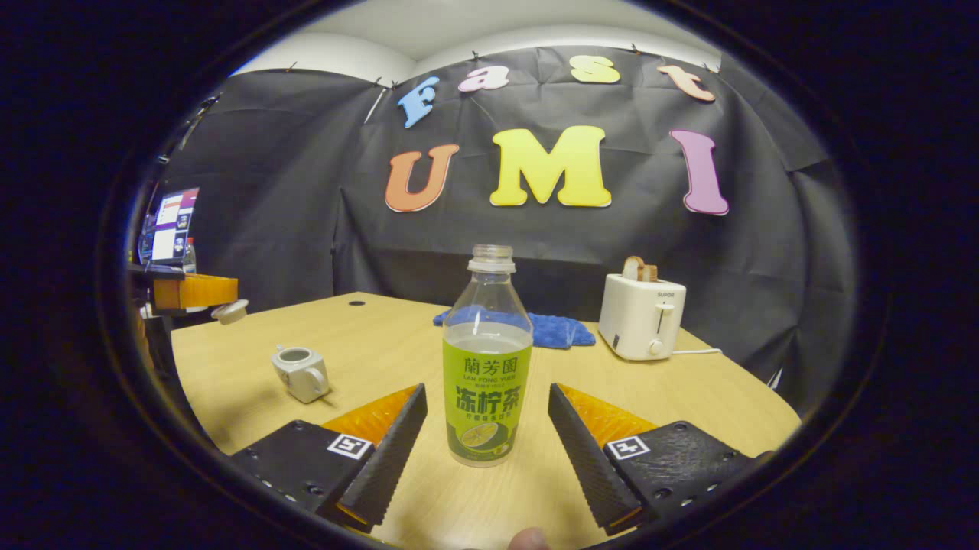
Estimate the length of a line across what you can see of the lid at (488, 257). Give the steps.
Actual size ≈ 2.3 cm
Edges: (474, 257), (512, 259)
Size in pixels = √((512 − 474)² + (259 − 257)²) = 38 px
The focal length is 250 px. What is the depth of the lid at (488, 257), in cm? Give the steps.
Depth = focal length × actual size / size in pixels = 250 × 2.3 / 38 = 15.1 cm
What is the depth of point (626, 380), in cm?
31.2
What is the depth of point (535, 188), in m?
0.66
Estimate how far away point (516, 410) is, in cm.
14.8
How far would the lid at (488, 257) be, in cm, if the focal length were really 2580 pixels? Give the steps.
Depth = focal length × actual size / size in pixels = 2580 × 2.3 / 38 = 156.2 cm
